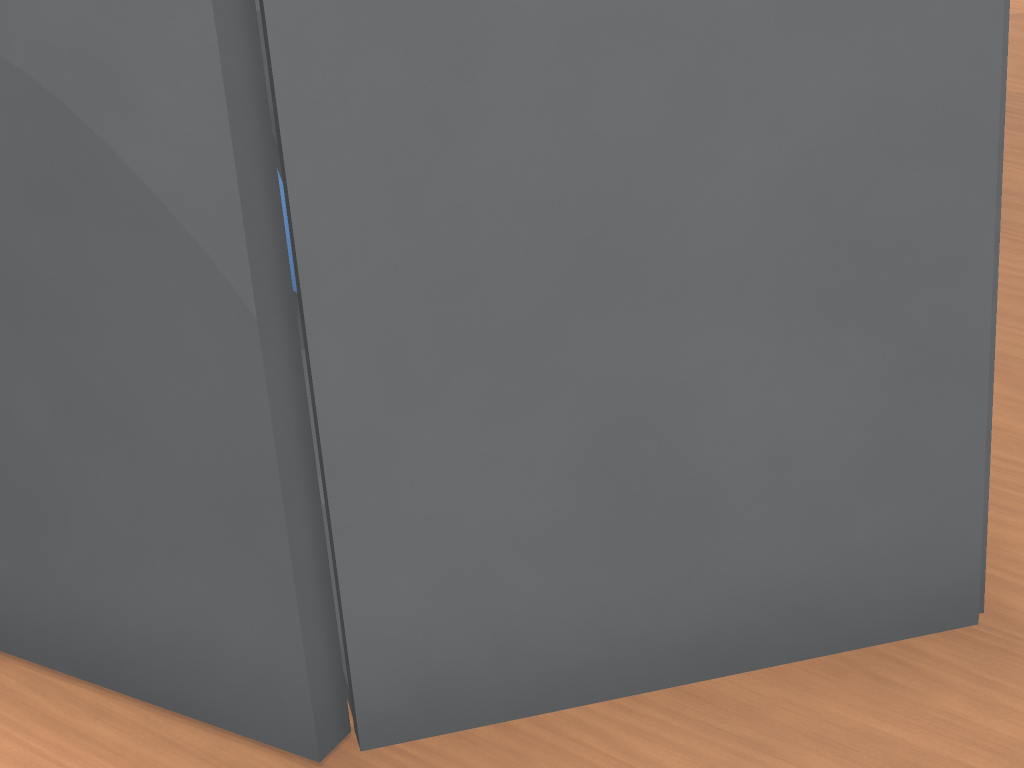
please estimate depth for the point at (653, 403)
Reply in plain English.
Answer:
About 54.5 centimetres.
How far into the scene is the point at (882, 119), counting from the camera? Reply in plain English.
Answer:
I'd estimate 52.3 centimetres.
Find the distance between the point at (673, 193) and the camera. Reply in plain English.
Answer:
It's about 51.9 centimetres away.
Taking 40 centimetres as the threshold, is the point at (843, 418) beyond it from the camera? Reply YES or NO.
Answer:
YES
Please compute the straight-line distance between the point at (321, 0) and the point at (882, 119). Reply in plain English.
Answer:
approx 13.6 centimetres
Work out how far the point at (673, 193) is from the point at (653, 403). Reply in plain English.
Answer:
Close to 5.5 centimetres.
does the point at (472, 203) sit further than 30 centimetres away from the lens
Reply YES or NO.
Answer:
YES
